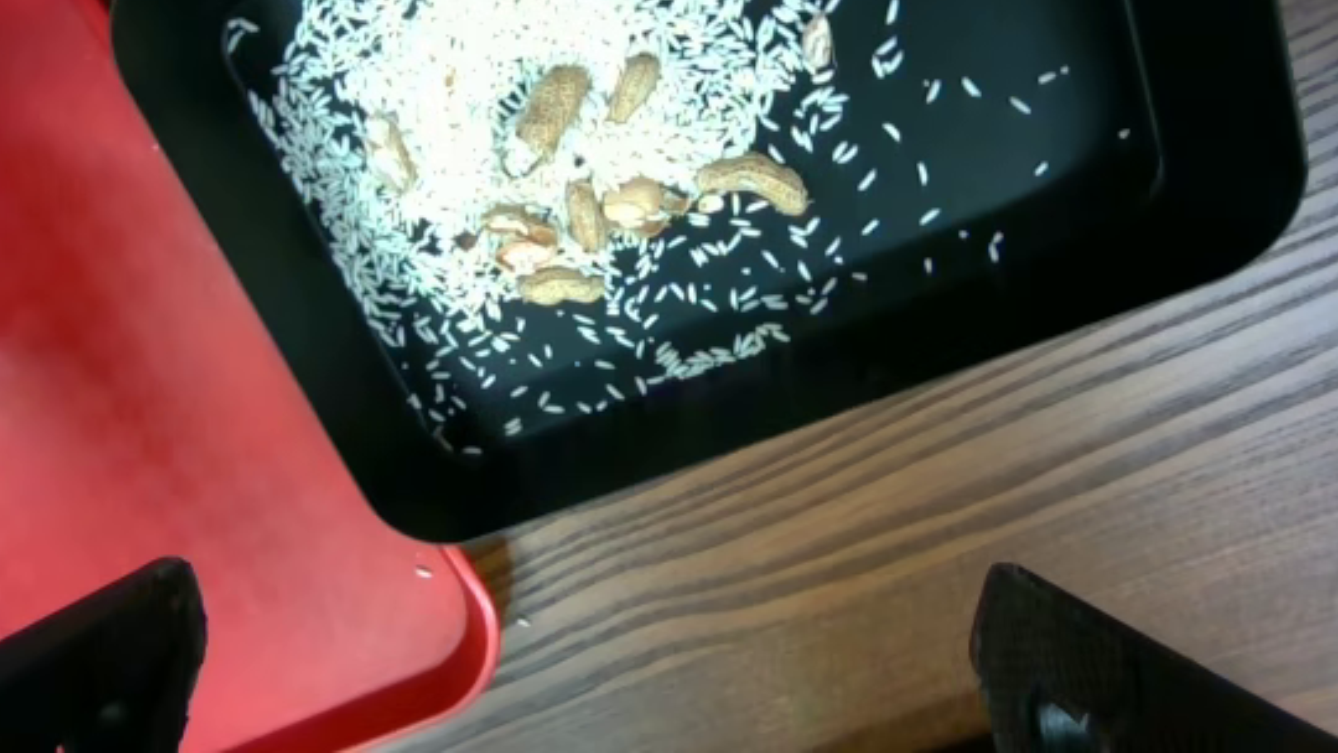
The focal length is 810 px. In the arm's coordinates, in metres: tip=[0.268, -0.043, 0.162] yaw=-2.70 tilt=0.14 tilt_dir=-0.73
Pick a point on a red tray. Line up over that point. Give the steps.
Red tray: pixel (85, 439)
Going straight down, the gripper lands at: (618, 258)
Offset right in the picture ≈ -0.197 m
Offset up in the picture ≈ -0.074 m
Picture right, in the arm's axes = (cos(yaw), sin(yaw)) = (cos(-2.70), sin(-2.70)) = (-0.904, -0.427)
Picture up, in the arm's axes = (-sin(yaw), cos(yaw)) = (0.427, -0.904)
Move = offset right × picture right + offset up × picture up = -0.197 × (-0.904, -0.427) + (-0.074) × (0.427, -0.904) = (0.146, 0.151) m
Goal = tip + move = (0.268, -0.043) + (0.146, 0.151) = (0.414, 0.108) m
Distance to move = √(0.146² + 0.151²) = 0.210 m
Lined up to begin with (within 0.02 m)? 0.210 ≥ 0.02, so no
